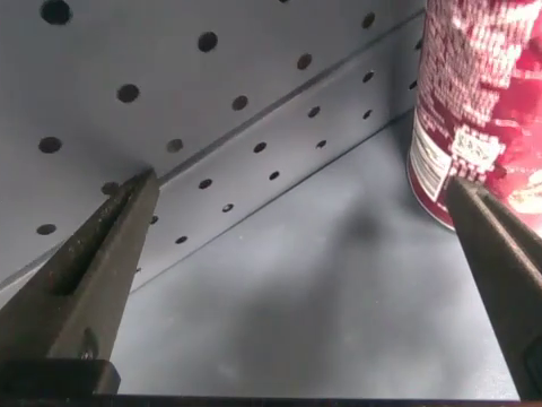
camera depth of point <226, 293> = 15.5 cm
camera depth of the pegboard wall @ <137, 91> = 9.9 cm
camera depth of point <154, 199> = 12.3 cm
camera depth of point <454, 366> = 13.3 cm
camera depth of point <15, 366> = 6.2 cm
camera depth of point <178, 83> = 10.3 cm
